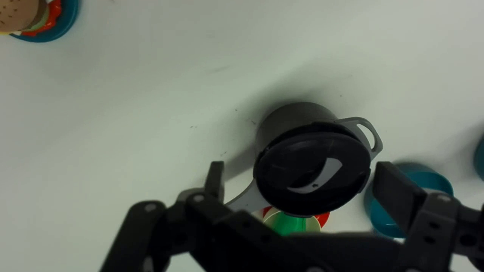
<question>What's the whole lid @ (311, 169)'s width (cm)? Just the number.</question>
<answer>11.2</answer>
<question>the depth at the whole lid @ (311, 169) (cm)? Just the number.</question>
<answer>27.3</answer>
